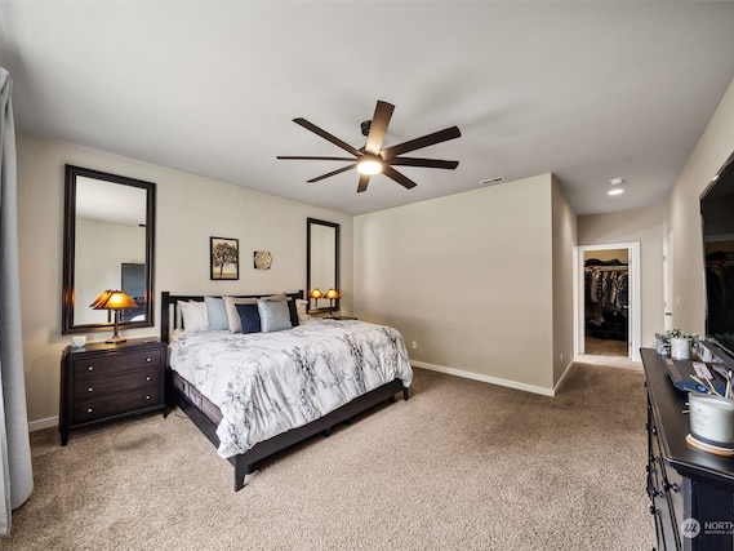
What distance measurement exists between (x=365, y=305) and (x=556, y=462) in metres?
3.88

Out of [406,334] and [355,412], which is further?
[406,334]

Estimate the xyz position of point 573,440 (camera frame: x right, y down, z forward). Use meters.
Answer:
(1.76, 1.41, 2.67)

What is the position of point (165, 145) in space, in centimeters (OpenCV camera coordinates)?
(-199, -128, 303)

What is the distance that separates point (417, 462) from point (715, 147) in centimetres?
327

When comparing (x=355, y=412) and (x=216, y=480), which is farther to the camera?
(x=355, y=412)

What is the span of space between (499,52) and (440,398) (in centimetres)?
330

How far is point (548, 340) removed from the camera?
379 cm

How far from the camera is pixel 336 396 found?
8.81 ft

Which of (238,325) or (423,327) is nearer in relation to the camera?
(238,325)

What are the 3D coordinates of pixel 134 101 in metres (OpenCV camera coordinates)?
(-1.75, -1.31, 2.31)

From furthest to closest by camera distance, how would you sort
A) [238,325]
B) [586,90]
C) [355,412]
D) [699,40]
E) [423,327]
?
1. [423,327]
2. [238,325]
3. [355,412]
4. [586,90]
5. [699,40]

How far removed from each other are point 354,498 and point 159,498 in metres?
1.23

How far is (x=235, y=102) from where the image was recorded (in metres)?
2.33

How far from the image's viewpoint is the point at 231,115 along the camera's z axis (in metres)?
2.50

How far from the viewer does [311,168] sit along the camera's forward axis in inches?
142

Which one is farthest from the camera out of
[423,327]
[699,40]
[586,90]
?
[423,327]

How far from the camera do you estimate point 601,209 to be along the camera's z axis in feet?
18.0

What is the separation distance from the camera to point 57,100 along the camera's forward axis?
229cm

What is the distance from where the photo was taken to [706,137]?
8.60 feet

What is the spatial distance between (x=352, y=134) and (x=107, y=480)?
3.22m

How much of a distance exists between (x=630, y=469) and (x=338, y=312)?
4269 millimetres

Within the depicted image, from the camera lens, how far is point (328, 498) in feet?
6.43
